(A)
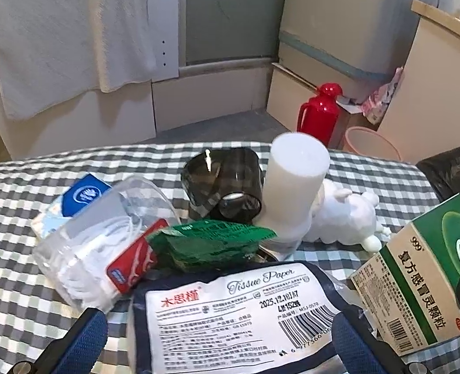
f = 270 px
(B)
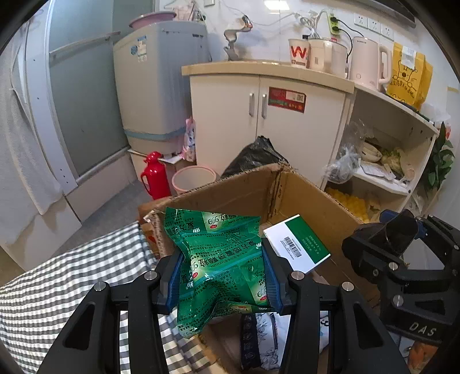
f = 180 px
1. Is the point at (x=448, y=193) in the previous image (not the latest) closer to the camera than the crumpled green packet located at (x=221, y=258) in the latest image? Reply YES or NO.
NO.
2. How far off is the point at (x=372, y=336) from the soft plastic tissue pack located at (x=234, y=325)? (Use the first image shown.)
Around 7 cm.
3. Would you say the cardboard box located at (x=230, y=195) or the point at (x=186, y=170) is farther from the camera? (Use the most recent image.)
The point at (x=186, y=170).
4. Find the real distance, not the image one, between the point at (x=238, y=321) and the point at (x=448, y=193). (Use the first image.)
Around 80 cm.
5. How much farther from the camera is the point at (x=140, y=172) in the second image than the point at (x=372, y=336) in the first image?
115 cm.
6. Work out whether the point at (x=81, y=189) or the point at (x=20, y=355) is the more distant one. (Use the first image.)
The point at (x=81, y=189).
